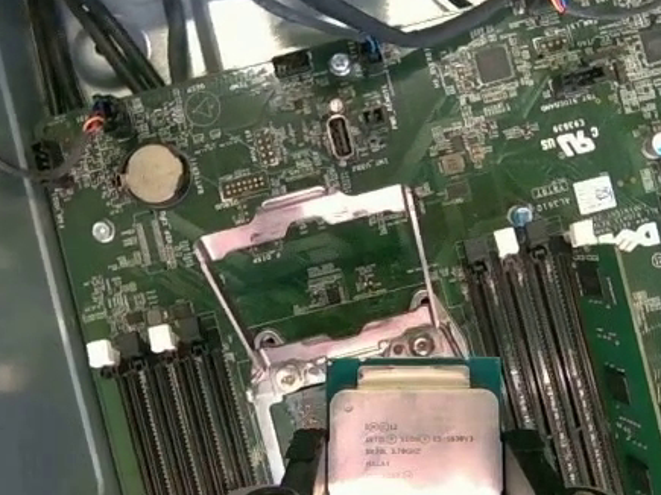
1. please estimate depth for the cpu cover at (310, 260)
Roughly 0.211 metres.
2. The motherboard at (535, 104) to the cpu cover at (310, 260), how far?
approx 0.095 metres
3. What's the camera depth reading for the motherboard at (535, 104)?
Looks like 0.203 metres.
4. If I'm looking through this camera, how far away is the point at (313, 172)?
About 0.210 metres from the camera.
